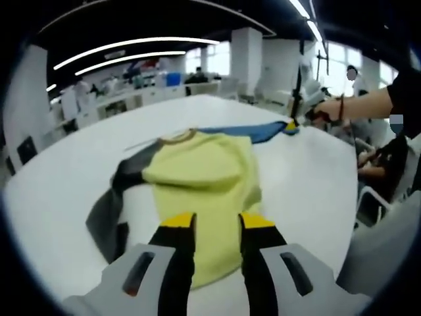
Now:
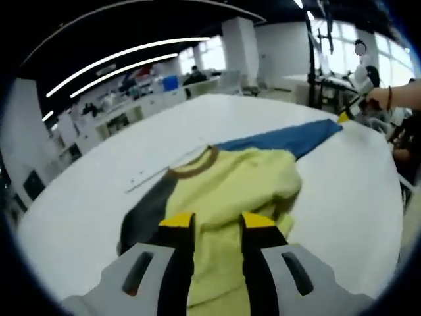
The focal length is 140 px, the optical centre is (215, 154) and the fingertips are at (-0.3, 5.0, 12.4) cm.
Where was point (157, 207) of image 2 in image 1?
[146, 158]
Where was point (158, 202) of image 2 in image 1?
[147, 155]
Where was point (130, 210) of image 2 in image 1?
[124, 160]
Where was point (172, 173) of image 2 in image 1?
[161, 140]
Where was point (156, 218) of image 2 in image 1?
[142, 165]
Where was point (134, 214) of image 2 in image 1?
[127, 162]
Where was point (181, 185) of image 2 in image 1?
[166, 148]
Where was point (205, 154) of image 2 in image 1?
[187, 132]
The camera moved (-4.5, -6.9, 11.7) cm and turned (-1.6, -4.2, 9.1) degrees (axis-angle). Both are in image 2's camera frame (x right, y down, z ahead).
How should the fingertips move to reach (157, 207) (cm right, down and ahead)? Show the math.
Match in image 1: (146, 158)
Lens distortion: too large to triangulate
Depth by eye ≈ 22.0 cm
Right of the camera ≈ -10.3 cm
Down from the camera ≈ 9.4 cm
From the fingertips = (right, down, depth) − fingertips = (-10.3, 9.4, 22.0) − (-0.3, 5.0, 12.4) = (-10.0, 4.4, 9.6) cm
If I closed now, would that point be between the fingertips? no
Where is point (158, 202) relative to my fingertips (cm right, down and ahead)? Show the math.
Match in image 1: (147, 155)
Lens distortion: too large to triangulate
Depth by eye ≈ 23.0 cm
Right of the camera ≈ -10.5 cm
Down from the camera ≈ 8.7 cm
From the fingertips = (right, down, depth) − fingertips = (-10.5, 8.7, 23.0) − (-0.3, 5.0, 12.4) = (-10.2, 3.7, 10.6) cm
If I closed now, would that point be between the fingertips? no
